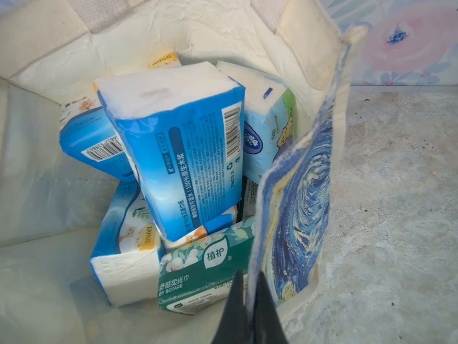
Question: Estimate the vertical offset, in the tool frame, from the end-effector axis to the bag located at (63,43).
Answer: 10.7 cm up.

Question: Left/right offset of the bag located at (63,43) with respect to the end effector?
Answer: 16.8 cm left.

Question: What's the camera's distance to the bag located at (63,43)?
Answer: 16.7 cm.

